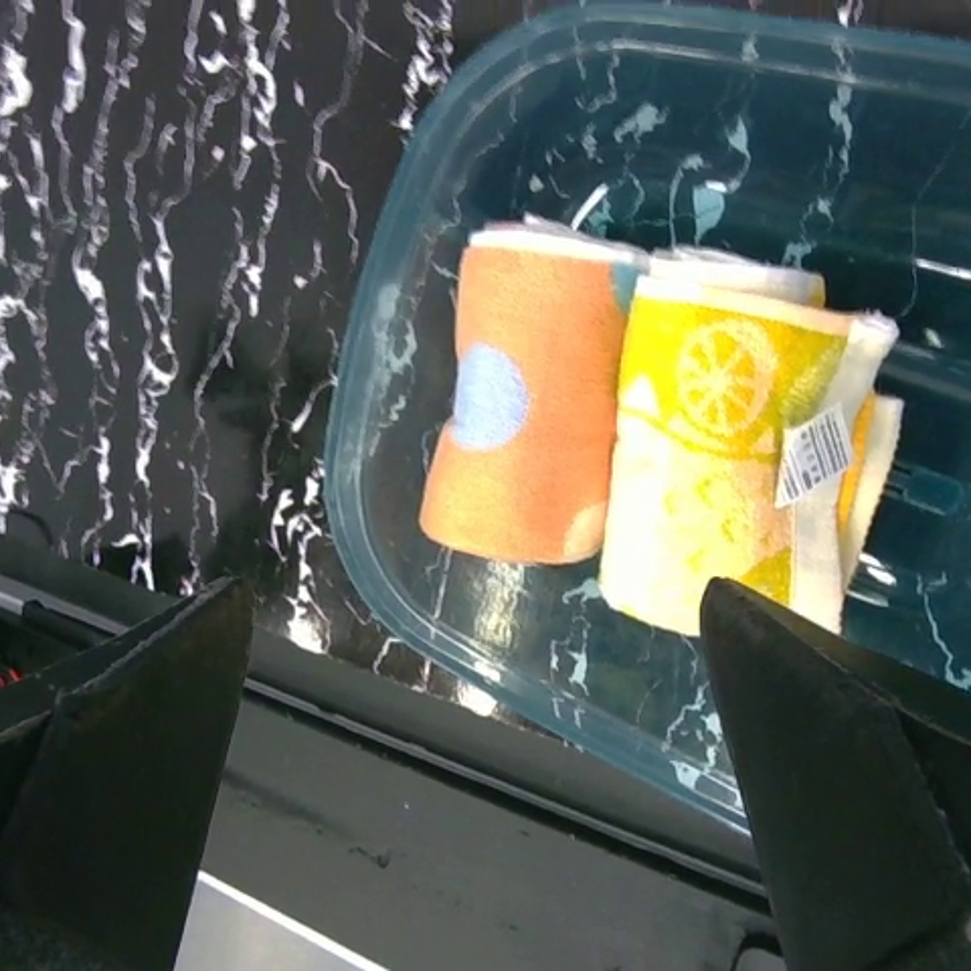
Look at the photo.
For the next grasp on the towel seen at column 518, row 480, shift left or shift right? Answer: right
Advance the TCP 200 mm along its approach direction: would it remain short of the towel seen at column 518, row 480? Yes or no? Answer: no
